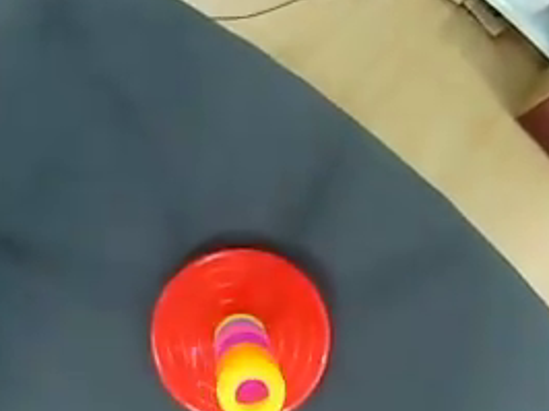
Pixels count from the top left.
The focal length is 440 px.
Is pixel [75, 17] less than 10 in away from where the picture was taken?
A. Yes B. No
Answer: B
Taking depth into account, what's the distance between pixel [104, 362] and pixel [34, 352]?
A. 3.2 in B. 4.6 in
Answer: A
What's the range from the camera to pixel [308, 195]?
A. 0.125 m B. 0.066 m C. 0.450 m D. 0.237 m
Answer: C
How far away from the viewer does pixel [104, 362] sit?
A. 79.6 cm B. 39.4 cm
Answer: B
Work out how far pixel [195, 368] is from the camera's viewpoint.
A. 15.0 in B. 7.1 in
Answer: A
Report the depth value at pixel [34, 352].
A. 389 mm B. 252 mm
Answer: A
